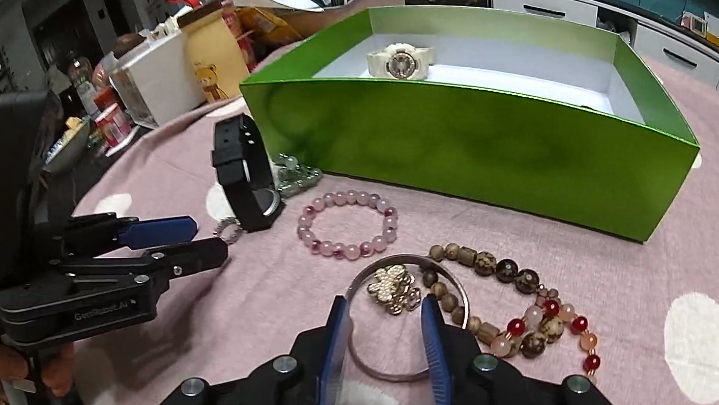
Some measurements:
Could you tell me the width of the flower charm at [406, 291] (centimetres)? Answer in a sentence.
From the image, the width of the flower charm at [406, 291] is estimated at 2.2 cm.
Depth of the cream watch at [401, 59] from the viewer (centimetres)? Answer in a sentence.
Looking through the camera, the cream watch at [401, 59] is about 27.2 cm away.
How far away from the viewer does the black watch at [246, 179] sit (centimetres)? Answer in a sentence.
From where the picture was taken, the black watch at [246, 179] is about 16.6 cm away.
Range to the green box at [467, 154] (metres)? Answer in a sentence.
Relative to the camera, the green box at [467, 154] sits at a depth of 0.157 m.
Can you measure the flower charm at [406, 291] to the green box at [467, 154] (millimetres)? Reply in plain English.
Straight-line distance, the flower charm at [406, 291] to the green box at [467, 154]: 77 mm.
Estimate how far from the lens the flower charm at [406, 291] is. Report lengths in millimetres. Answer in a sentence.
The depth of the flower charm at [406, 291] is 145 mm.
